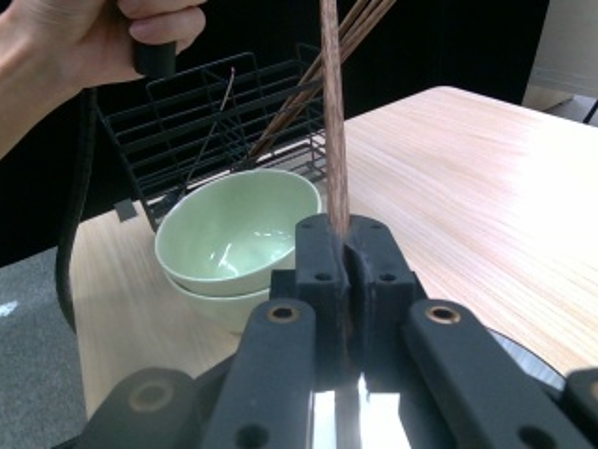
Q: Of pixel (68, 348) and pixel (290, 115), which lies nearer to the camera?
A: Pixel (290, 115).
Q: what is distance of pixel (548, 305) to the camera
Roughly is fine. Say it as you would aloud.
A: Twenty-nine centimetres.
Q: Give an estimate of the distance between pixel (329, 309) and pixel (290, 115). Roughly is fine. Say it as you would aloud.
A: Thirty-four centimetres.
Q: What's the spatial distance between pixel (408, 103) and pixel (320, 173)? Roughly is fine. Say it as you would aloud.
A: Twenty-four centimetres.
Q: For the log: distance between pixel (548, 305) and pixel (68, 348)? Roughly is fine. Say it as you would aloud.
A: One hundred twenty-eight centimetres.
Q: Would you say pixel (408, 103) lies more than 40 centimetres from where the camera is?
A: Yes.
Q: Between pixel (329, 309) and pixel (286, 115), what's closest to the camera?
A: Pixel (329, 309).
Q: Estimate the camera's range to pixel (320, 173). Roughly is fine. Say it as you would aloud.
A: Forty-seven centimetres.
